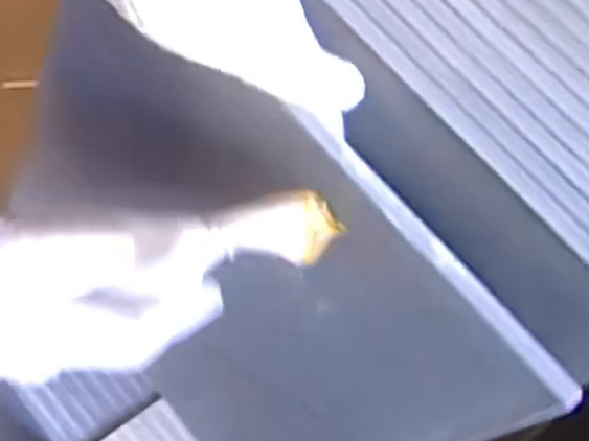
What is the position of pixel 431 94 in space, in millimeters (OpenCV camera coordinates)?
(54, -54, 393)

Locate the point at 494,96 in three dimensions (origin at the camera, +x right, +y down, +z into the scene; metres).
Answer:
(0.081, -0.053, 0.404)

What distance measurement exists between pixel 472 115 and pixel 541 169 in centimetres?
3.6

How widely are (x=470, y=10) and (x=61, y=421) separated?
0.40m

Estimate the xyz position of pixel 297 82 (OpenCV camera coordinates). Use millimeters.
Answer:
(-2, -58, 368)

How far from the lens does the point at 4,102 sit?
121.0 cm

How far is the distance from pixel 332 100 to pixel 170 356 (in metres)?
0.30

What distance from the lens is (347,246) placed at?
397mm

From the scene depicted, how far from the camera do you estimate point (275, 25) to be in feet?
1.23

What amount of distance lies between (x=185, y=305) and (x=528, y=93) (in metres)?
0.17

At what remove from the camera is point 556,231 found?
0.39 metres

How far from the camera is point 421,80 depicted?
39.5cm

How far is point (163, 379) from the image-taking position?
0.62m

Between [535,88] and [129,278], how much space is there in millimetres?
196

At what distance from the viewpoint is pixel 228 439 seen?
1.954 feet

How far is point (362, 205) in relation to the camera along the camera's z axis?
0.38 meters

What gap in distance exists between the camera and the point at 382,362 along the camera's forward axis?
42.5cm
